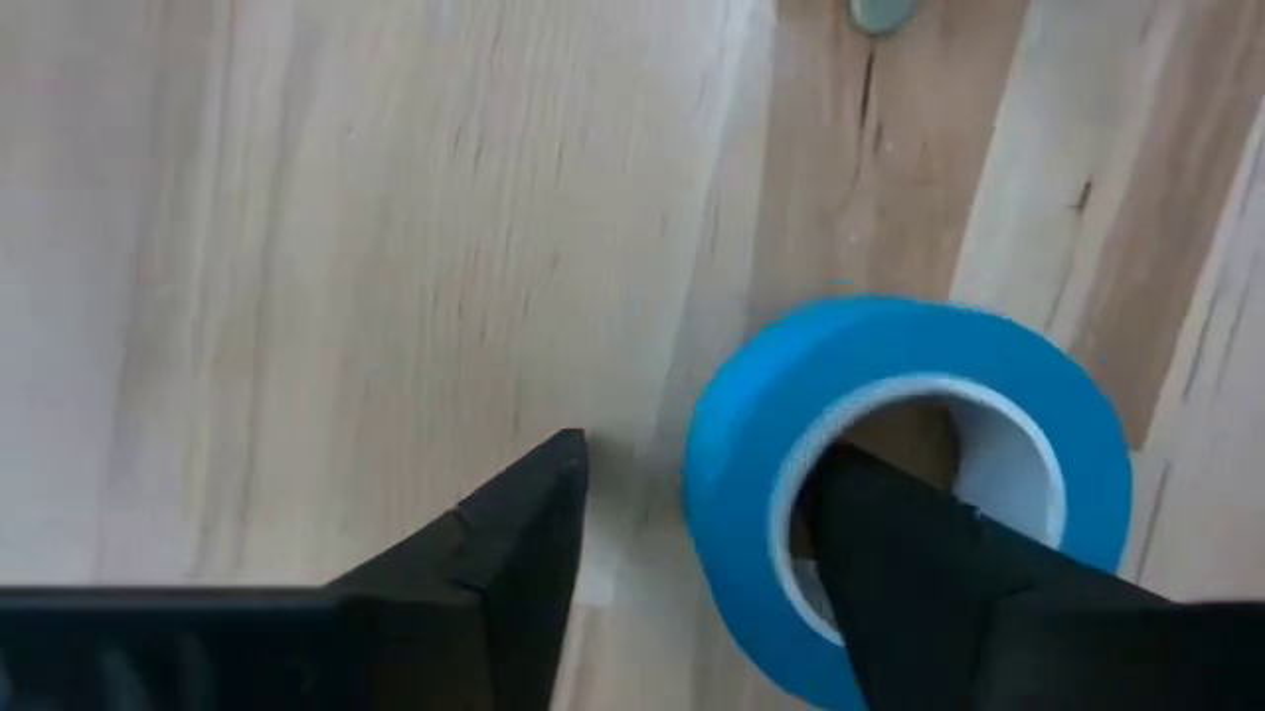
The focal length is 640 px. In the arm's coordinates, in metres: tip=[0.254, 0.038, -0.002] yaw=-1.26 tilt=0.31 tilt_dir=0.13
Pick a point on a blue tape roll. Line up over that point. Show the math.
Blue tape roll: at (862, 344)
Going straight down, the gripper lands at: (696, 473)
Offset right in the image ≈ 0.016 m
Offset up in the image ≈ 0.022 m
Image right, in the arm's axes = (cos(yaw), sin(yaw)) = (cos(-1.26), sin(-1.26)) = (0.306, -0.952)
Image up, in the arm's axes = (-sin(yaw), cos(yaw)) = (0.952, 0.306)
Move = offset right * image right + offset up * image up = 0.016 * (0.306, -0.952) + 0.022 * (0.952, 0.306) = (0.026, -0.009) m
New position = tip + move = (0.254, 0.038) + (0.026, -0.009) = (0.280, 0.029) m
Length of the move = sqrt(0.026^2 + (-0.009)^2) = 0.028 m
Lined up before the move (within 0.02 m)? 0.028 >= 0.02, so no
